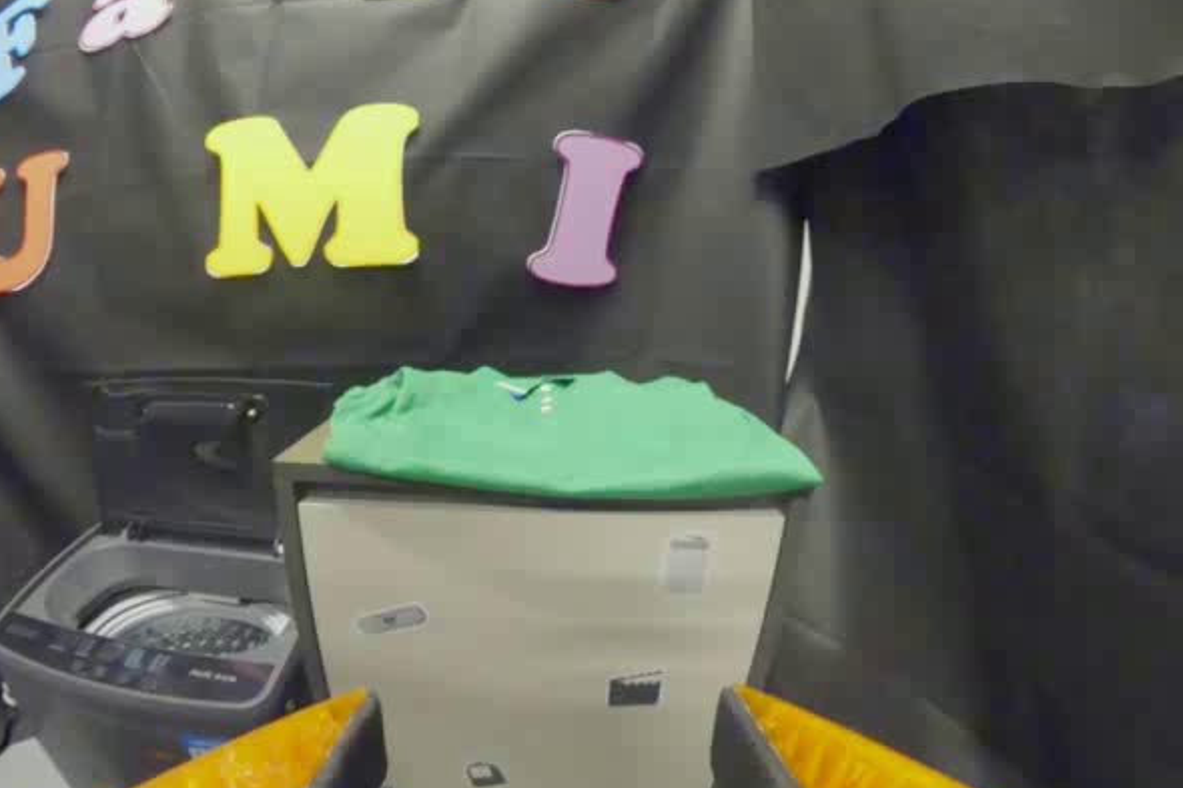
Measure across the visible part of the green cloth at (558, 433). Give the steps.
Actual size ≈ 35.8 cm
Edges: (328, 423), (793, 445)
Size in the image = √((793 - 328)² + (445 - 423)²) = 466 px
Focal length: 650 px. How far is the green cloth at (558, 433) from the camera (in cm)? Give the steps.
Depth = focal length · actual size / size in the image = 650 · 35.8 / 466 = 49.9 cm
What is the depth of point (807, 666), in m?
1.00
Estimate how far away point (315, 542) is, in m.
0.44
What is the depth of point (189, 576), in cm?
70.7
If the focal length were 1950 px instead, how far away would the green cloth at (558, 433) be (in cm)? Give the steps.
Depth = focal length · actual size / size in the image = 1950 · 35.8 / 466 = 149.8 cm
